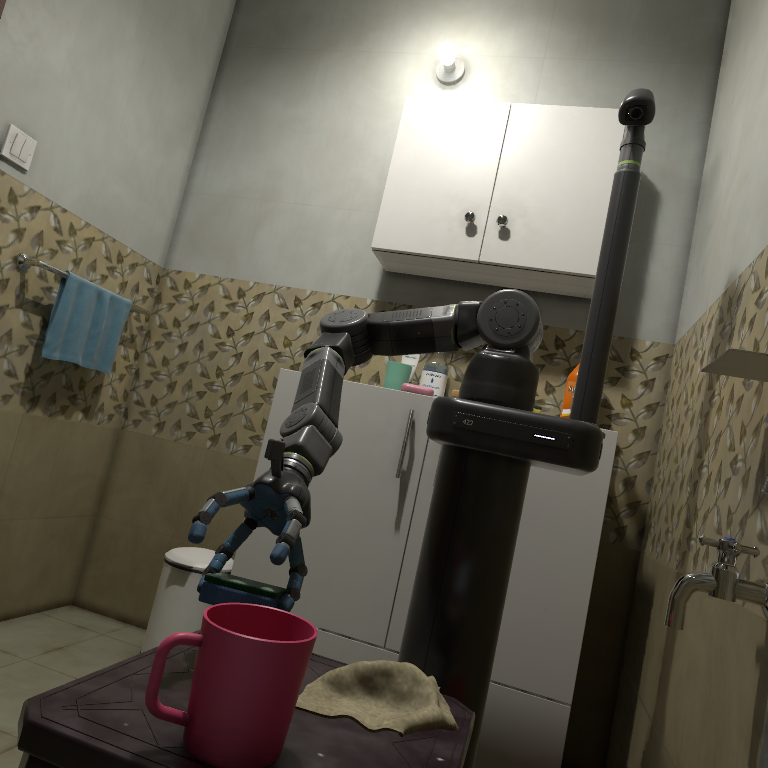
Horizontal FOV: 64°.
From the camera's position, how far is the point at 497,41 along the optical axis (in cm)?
209.3

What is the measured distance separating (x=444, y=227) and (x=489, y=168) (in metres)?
0.217

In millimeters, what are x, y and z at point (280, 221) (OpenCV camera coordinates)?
(-365, -573, 2173)

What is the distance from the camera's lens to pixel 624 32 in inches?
78.42

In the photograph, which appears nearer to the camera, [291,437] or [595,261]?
[291,437]

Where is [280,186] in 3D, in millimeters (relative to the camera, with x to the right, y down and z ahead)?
(-369, -704, 2197)

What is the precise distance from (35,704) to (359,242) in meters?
1.719

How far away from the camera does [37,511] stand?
1.890 metres

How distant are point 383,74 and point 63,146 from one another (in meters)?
1.089

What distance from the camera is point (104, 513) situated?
7.018 ft

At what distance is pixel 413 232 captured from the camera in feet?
5.998

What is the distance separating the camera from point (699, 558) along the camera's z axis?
113.4 cm

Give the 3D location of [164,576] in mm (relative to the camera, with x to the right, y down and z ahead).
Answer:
(-630, 553, 1769)

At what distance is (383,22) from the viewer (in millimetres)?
2213

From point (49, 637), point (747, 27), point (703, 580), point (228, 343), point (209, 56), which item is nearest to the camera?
point (703, 580)

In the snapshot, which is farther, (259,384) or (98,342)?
(259,384)

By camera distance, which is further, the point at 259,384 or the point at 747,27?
the point at 259,384

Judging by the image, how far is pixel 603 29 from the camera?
6.597 ft

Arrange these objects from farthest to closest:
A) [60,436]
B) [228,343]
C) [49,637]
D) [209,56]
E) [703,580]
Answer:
[209,56]
[228,343]
[60,436]
[49,637]
[703,580]

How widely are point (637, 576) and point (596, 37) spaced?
66.61 inches

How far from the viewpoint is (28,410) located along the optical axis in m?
1.789

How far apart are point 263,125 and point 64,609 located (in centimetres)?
182.0

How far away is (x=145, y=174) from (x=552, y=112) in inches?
52.32
